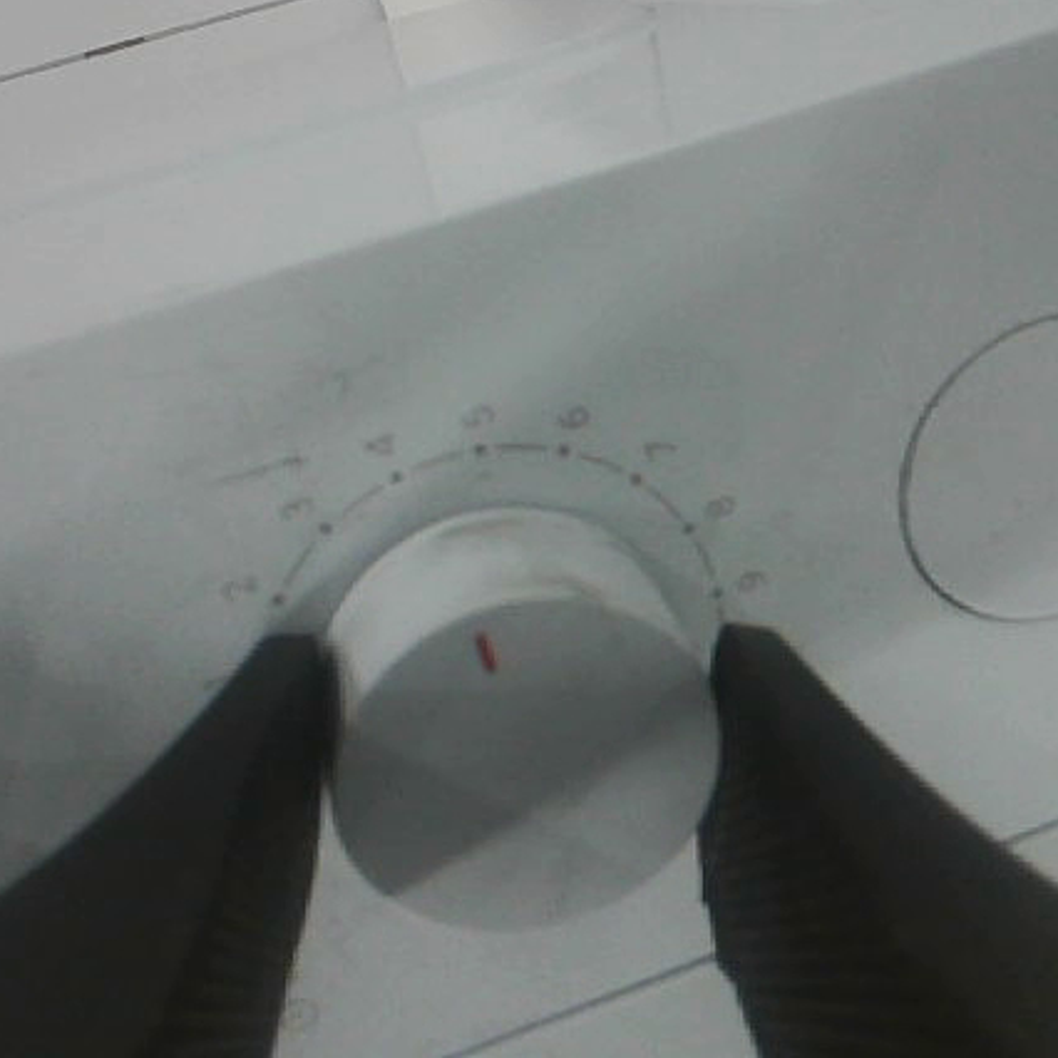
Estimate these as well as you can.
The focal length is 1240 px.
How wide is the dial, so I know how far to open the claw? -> roughly 0.033 m
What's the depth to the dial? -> roughly 0.109 m
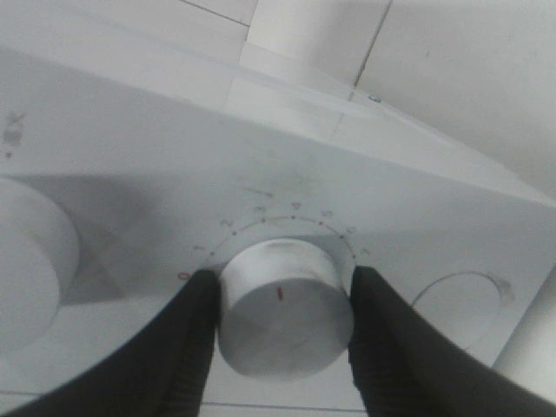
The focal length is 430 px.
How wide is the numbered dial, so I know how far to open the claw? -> roughly 0.032 m
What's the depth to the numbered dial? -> roughly 0.101 m
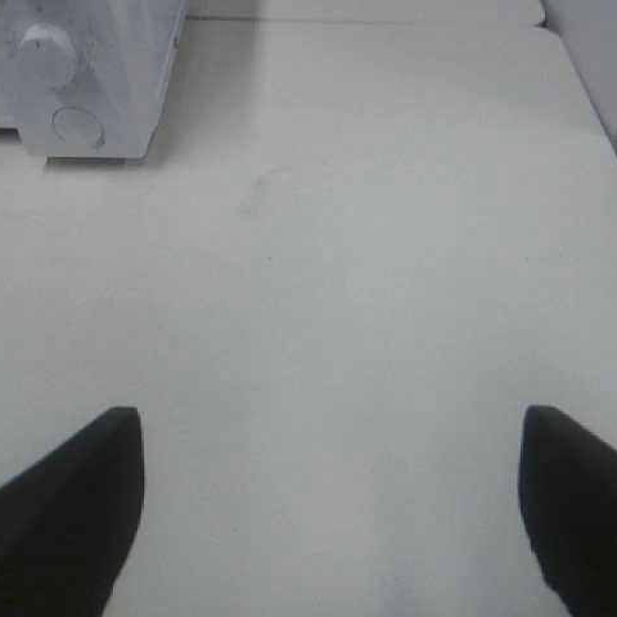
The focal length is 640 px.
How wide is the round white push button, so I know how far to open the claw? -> roughly 0.037 m
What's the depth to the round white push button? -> roughly 0.486 m
